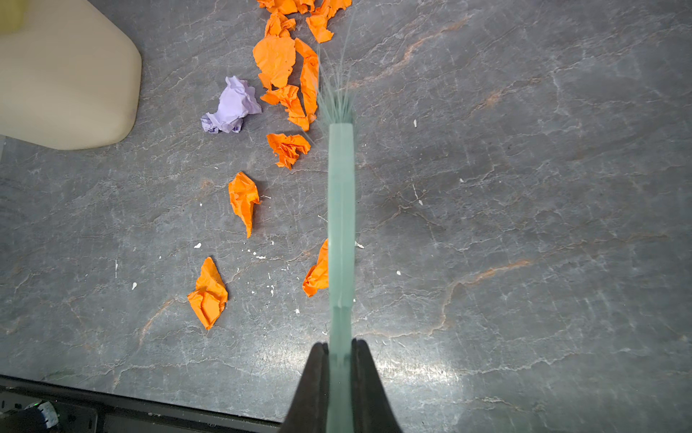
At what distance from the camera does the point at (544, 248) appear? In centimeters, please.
~23.8 cm

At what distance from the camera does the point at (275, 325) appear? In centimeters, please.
~29.2 cm

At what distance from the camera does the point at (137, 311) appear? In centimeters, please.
~34.3 cm

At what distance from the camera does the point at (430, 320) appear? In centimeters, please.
~25.3 cm

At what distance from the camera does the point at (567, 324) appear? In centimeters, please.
~22.5 cm

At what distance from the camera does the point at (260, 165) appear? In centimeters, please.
~32.9 cm

